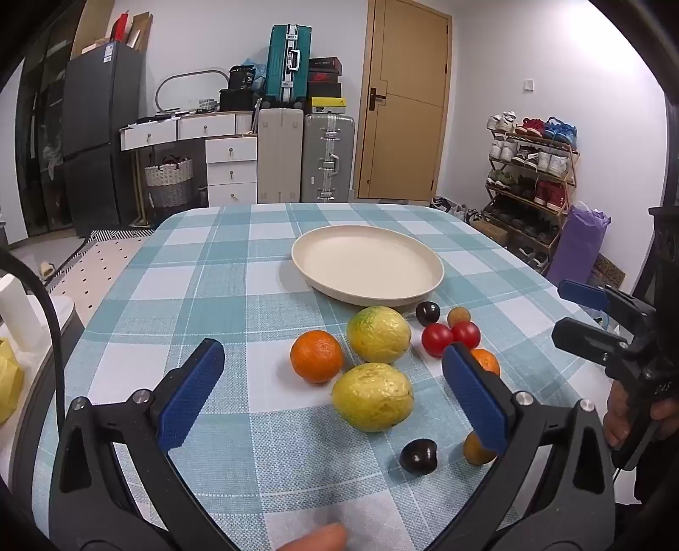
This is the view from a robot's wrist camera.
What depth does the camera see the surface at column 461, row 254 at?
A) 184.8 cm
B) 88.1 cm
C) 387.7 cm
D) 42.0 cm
D) 42.0 cm
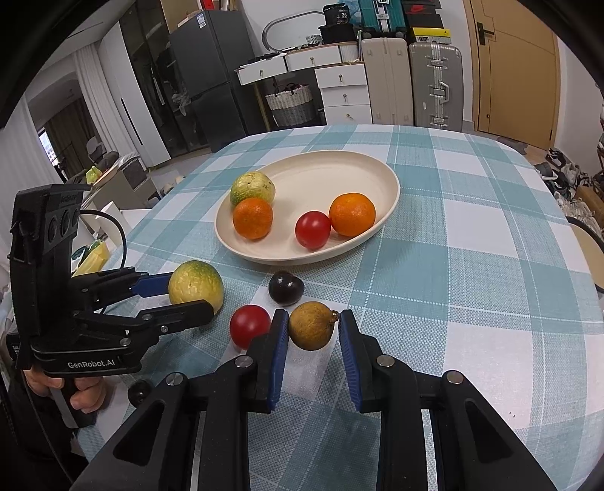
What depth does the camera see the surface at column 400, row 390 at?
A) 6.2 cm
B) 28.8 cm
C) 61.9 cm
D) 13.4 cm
A) 6.2 cm
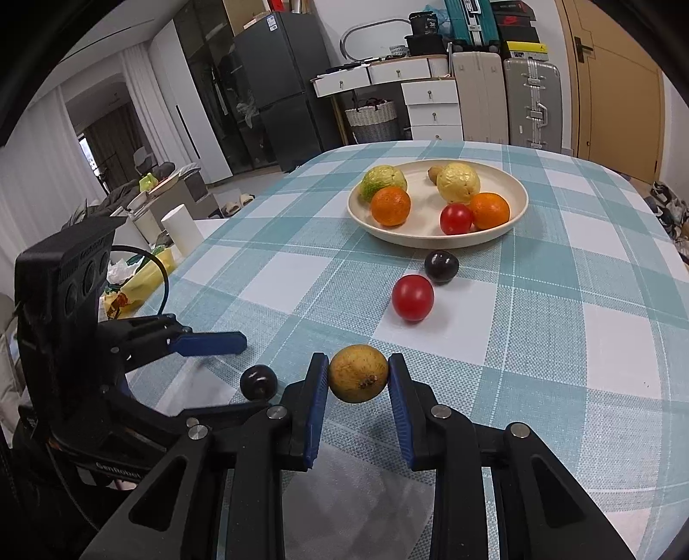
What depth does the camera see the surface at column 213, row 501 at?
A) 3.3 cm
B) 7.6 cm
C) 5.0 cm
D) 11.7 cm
C) 5.0 cm
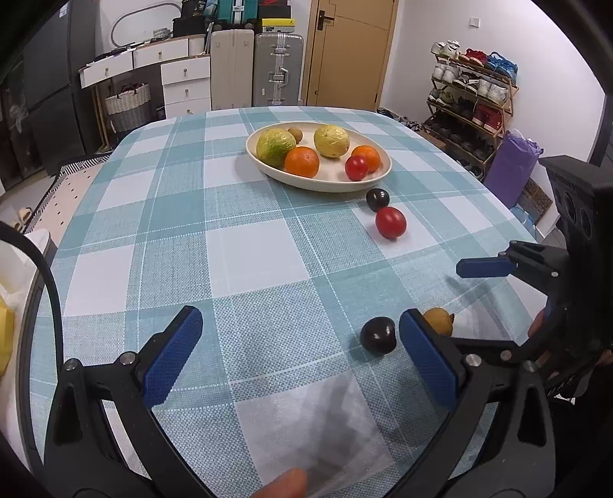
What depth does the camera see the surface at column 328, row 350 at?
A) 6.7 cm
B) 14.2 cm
B) 14.2 cm
